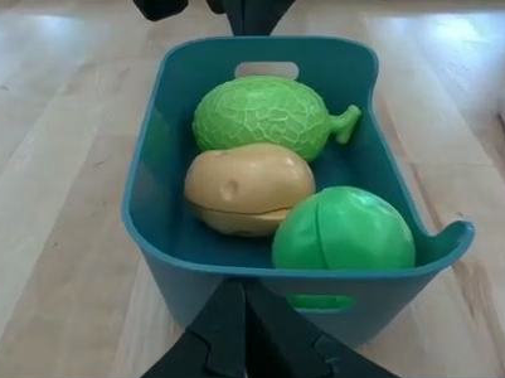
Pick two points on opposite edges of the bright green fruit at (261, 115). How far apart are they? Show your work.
True size ≈ 8.0 cm
Edge pixels: (197, 109), (355, 124)
Size in the image = √((355 - 197)² + (124 - 109)²) = 159 px
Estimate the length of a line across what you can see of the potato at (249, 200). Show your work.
True size ≈ 4.0 cm
Edge pixels: (249, 145), (249, 236)
Size in the image = 236 - 145 = 91 px
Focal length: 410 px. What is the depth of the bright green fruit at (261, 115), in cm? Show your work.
Distance = focal length · true size / size in the image = 410 · 8.0 / 159 = 20.6 cm
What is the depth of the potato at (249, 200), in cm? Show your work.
Distance = focal length · true size / size in the image = 410 · 4.0 / 91 = 18.0 cm
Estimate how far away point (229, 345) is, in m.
0.070
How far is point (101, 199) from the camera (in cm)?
21.8
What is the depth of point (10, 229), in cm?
20.4
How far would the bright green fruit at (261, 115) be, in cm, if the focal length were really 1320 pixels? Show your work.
Distance = focal length · true size / size in the image = 1320 · 8.0 / 159 = 66.4 cm
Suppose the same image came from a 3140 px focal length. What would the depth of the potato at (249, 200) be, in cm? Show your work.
Distance = focal length · true size / size in the image = 3140 · 4.0 / 91 = 138.0 cm
